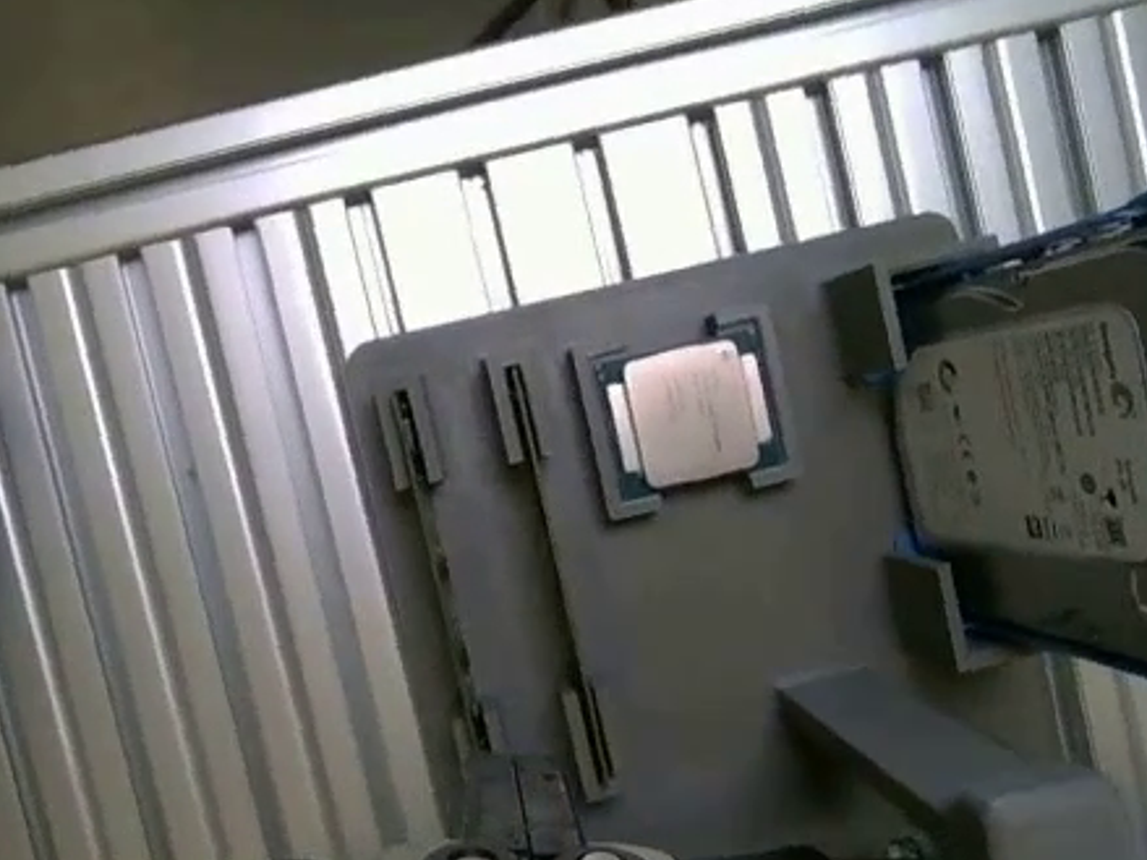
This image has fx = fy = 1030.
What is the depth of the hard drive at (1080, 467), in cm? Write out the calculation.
Physical size ≈ 10.3 cm
Edges: (1071, 245), (1088, 653)
Size in the image = √((1088 − 1071)² + (653 − 245)²) = 408 px
Depth = focal length × physical size ÷ size in the image = 1030 × 10.3 ÷ 408 = 26.0 cm
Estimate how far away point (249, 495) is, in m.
0.36
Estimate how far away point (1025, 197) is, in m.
0.35
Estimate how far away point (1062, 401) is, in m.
0.25
